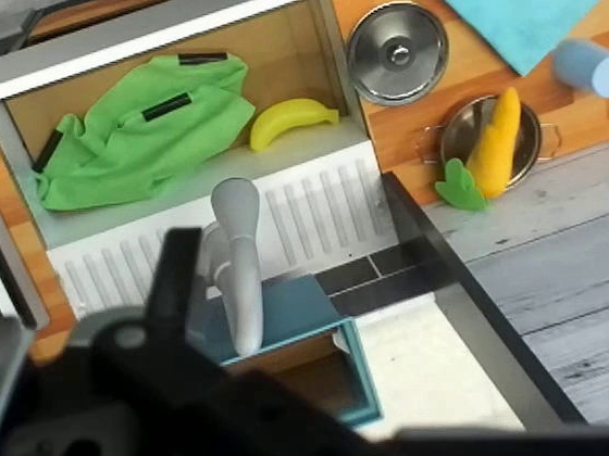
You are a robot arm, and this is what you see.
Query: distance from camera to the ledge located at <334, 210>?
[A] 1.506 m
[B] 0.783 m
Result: [B]
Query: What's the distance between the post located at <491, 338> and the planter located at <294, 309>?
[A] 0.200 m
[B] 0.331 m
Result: [A]
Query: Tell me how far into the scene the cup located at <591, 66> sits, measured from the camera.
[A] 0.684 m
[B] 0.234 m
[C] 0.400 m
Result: [A]
